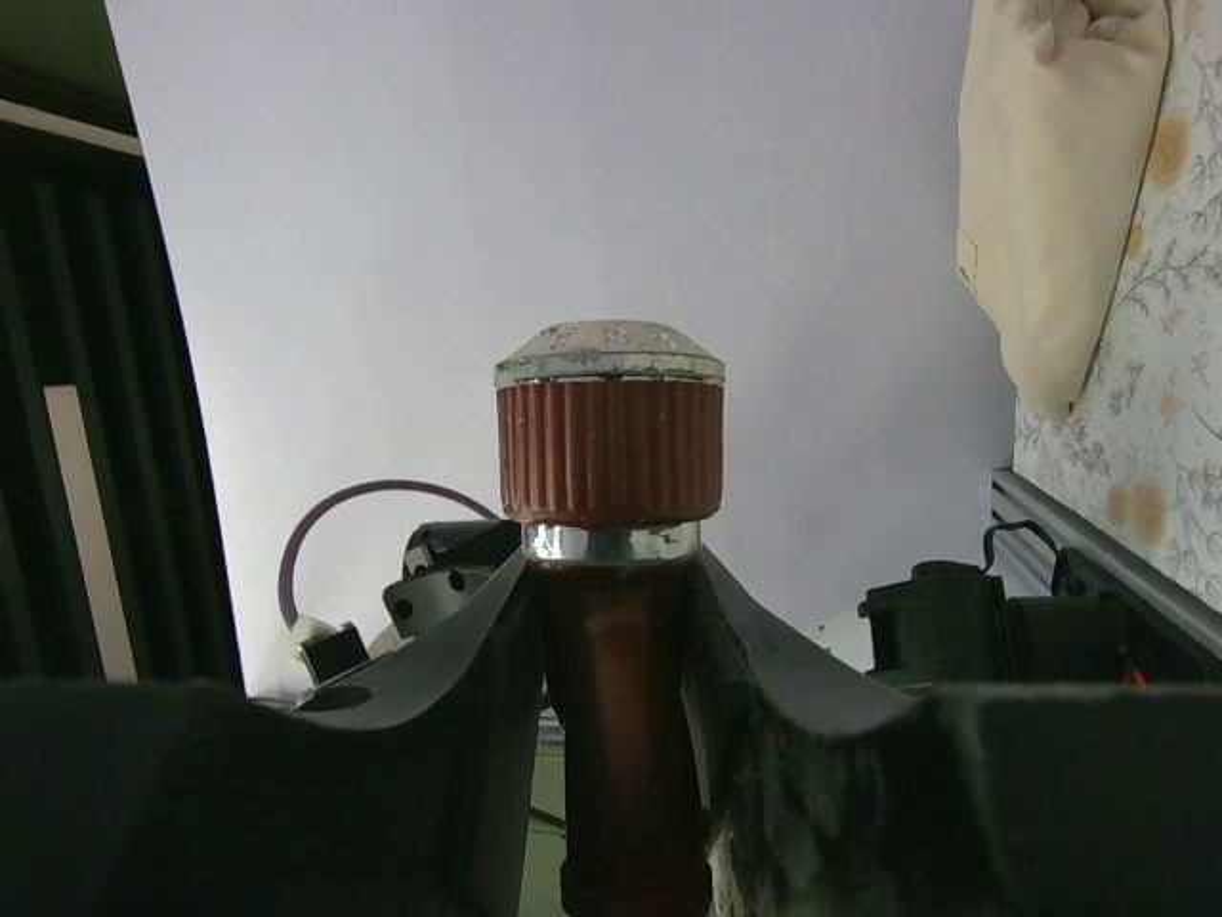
Q: In the real world, how wide is the ribbed knob, in mm? Tell me briefly.
A: Side to side, the width of the ribbed knob is about 35 millimetres.
